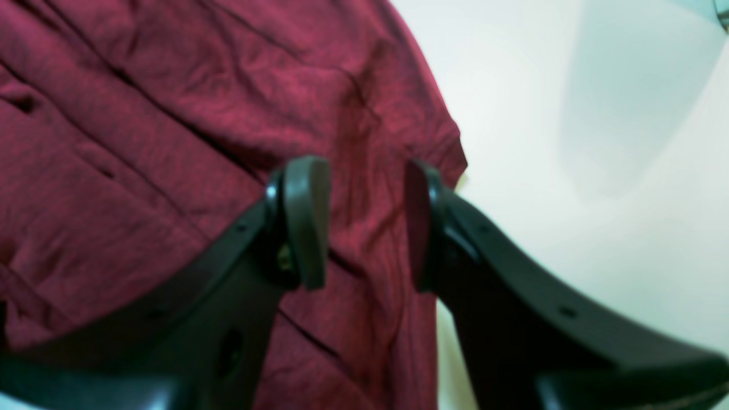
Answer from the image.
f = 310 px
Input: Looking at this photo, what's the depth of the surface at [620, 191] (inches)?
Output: 8.5
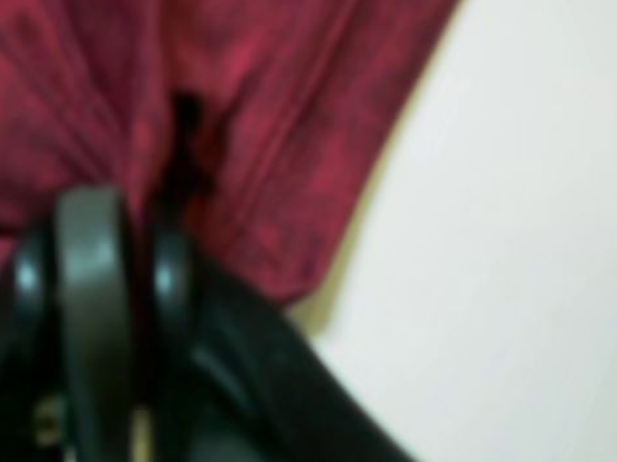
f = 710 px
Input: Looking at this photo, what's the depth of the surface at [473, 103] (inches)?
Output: 5.5
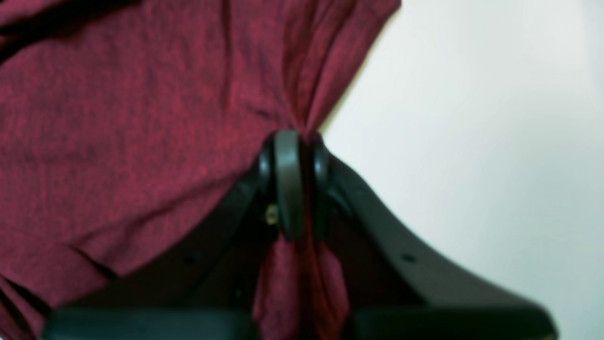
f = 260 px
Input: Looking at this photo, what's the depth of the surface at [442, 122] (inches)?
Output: 4.6
